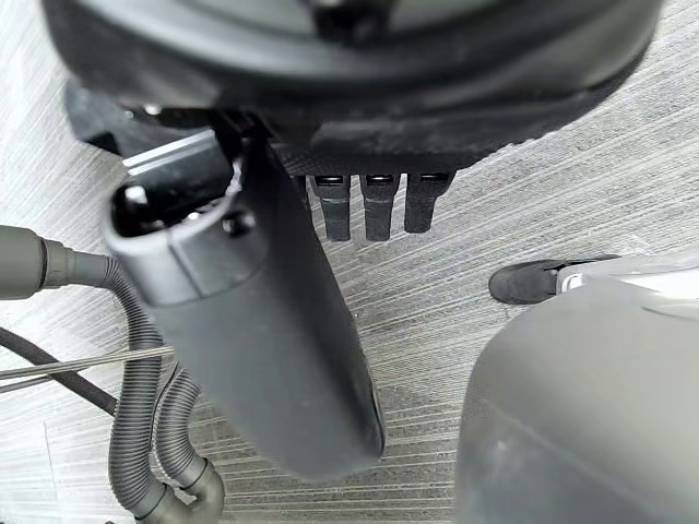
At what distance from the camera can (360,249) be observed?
68.2 centimetres

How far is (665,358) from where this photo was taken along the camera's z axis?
0.149 m

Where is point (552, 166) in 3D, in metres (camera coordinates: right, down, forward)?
(0.313, -0.160, 0.525)

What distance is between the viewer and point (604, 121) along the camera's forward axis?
496 millimetres

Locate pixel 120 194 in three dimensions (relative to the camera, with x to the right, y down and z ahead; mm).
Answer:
(-38, -12, 53)

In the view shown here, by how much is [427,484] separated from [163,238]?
725mm

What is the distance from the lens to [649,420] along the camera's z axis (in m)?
0.126

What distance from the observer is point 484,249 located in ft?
1.868

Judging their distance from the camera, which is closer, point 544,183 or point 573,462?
point 573,462

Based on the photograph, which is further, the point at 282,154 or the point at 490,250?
the point at 490,250

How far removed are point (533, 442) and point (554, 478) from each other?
0.050ft

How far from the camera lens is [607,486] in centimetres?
11.7

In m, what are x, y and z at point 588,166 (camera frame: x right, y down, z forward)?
(0.356, -0.154, 0.505)

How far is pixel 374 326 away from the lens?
2.192ft

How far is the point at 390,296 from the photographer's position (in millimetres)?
652

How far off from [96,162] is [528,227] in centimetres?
123.5

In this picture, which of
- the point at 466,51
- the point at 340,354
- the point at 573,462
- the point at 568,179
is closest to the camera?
the point at 466,51

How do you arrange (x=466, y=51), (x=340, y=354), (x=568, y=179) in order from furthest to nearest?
(x=568, y=179), (x=340, y=354), (x=466, y=51)

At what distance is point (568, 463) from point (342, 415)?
116 mm

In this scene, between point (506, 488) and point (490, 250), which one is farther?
point (490, 250)

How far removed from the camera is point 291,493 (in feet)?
2.467

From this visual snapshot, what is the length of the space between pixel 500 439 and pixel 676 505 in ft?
0.217

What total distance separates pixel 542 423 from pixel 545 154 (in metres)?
0.508
